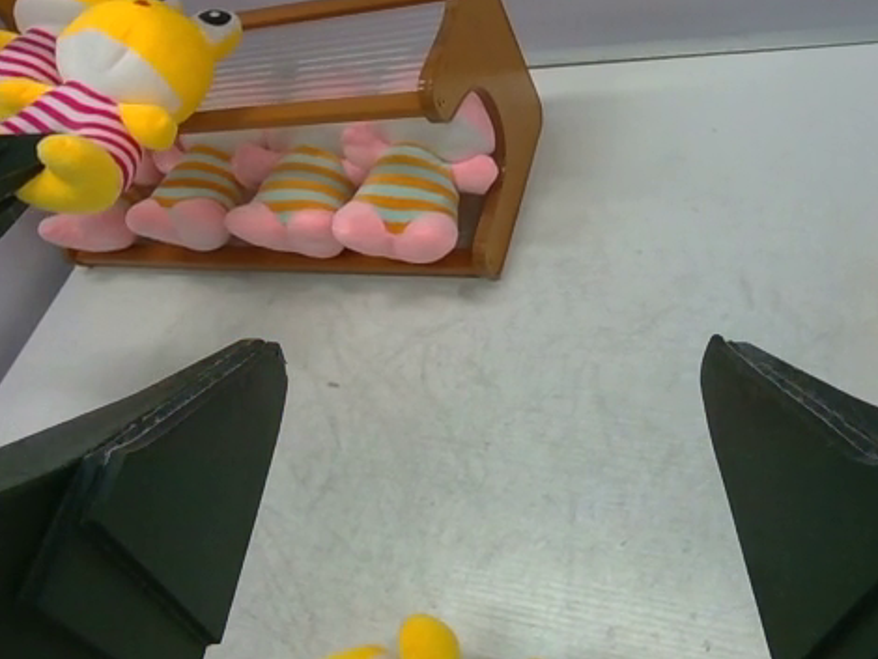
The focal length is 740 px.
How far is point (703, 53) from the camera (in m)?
0.680
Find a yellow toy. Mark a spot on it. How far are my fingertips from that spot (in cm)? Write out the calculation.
Where the fingertips would meet: at (478, 346), depth ≈ 14.9 cm
Yellow toy: at (137, 60), depth ≈ 49.9 cm
Forward = object depth - fingertip depth = 49.9 - 14.9 = 35.0 cm
Right of the fingertips ≈ -24.0 cm
Down from the fingertips ≈ -15.0 cm
Total distance = √(forward² + right² + down²) = √(35.0² + (-24.0)² + (-15.0)²) = 45.0 cm
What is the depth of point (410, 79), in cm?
52.0
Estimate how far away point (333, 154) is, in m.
0.621
